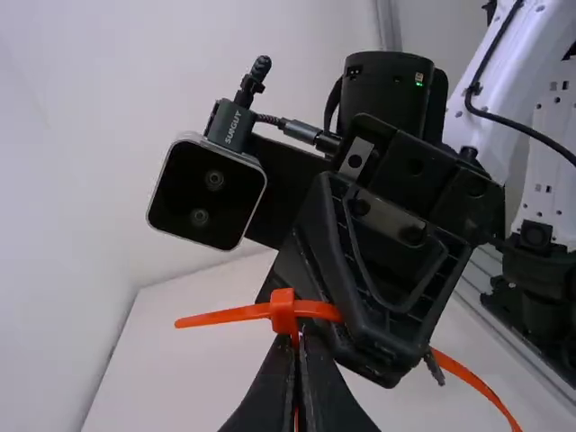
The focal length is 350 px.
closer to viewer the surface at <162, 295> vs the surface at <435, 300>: The surface at <435, 300>.
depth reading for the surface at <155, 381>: 62.7 centimeters.
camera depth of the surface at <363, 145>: 15.0 centimeters.
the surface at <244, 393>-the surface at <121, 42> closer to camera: The surface at <244, 393>.
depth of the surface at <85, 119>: 77.6 centimeters.
